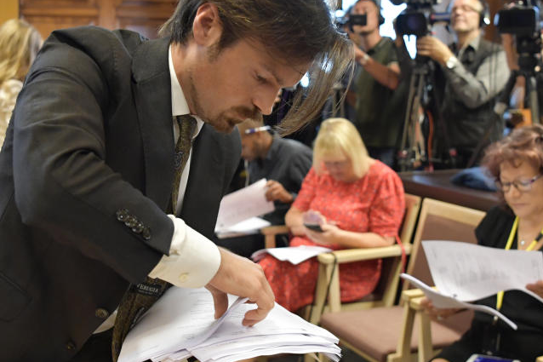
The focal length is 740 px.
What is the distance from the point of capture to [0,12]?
184 inches

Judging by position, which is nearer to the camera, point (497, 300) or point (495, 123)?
point (497, 300)

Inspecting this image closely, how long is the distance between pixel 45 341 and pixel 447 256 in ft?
4.16

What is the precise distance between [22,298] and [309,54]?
49 centimetres

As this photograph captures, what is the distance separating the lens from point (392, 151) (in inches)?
151

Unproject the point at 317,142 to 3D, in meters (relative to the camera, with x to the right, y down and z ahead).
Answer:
(0.19, -0.16, 3.03)

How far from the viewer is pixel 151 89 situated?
967 millimetres

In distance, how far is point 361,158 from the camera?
9.78 feet

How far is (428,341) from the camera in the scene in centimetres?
228

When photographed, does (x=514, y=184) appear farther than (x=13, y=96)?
No

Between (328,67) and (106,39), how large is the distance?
31 centimetres

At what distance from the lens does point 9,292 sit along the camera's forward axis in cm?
97

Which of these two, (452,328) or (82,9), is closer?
(452,328)

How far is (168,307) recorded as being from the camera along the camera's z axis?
3.68 ft

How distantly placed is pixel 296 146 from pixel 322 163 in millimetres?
454

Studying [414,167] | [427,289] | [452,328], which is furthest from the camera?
[414,167]

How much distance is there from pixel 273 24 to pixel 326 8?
3.7 inches

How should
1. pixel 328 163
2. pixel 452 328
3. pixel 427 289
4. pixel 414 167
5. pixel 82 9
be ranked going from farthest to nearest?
pixel 82 9 > pixel 414 167 > pixel 328 163 > pixel 452 328 > pixel 427 289

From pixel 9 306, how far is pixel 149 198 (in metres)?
0.27

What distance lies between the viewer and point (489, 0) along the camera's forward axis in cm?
596

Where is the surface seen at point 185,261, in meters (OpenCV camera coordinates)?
(-0.10, 0.09, 0.86)

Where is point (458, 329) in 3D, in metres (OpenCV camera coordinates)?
(0.65, 0.51, 2.53)

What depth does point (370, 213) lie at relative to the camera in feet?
9.74
